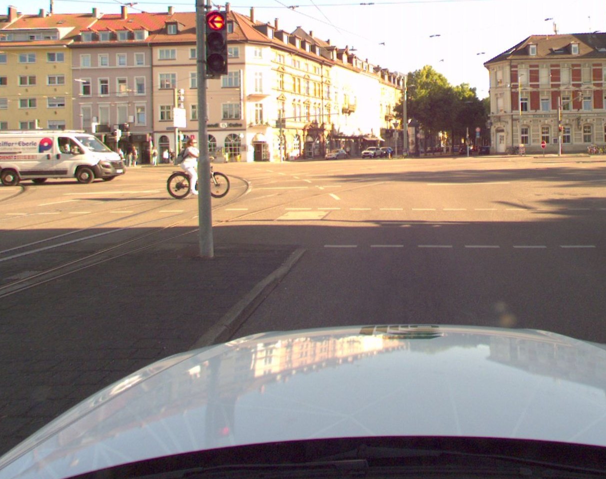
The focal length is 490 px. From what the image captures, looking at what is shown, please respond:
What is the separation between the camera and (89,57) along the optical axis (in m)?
61.0

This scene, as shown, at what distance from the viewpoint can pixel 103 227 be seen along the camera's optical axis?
31.6 feet

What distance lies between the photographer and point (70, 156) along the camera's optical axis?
22.0m

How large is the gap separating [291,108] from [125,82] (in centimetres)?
1991

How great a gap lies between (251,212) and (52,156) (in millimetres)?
14810

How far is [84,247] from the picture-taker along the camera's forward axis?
792cm

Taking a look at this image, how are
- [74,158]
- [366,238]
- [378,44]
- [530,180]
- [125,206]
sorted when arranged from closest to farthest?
[366,238]
[125,206]
[530,180]
[378,44]
[74,158]

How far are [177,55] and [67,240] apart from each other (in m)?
55.9

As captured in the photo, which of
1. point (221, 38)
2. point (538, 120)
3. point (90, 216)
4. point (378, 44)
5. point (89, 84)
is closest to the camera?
point (221, 38)

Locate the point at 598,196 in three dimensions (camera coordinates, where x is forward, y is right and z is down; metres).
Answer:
(11.65, 7.76, -0.99)

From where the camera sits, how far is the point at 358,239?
300 inches

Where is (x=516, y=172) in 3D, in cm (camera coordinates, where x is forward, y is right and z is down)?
(1995, 936, -272)

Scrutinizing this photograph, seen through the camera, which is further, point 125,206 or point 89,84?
point 89,84

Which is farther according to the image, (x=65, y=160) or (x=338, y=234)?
(x=65, y=160)

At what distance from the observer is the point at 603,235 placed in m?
7.08

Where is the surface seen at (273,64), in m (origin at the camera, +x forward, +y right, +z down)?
(59.24, -3.59, -21.34)

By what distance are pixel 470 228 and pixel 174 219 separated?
5740mm

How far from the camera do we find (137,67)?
60.2m

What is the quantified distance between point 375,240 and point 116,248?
370 cm

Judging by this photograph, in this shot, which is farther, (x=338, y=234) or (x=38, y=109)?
(x=38, y=109)

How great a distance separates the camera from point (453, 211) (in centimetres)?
1006

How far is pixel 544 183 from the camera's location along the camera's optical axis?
15.0 metres

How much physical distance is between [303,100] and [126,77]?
2182 cm
